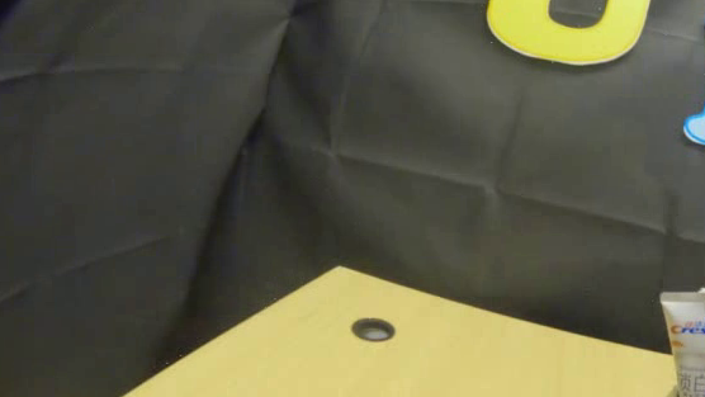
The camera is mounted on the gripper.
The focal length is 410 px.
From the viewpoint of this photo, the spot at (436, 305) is 670mm away.
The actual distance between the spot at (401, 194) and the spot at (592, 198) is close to 395mm.
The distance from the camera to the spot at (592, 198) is 661mm.
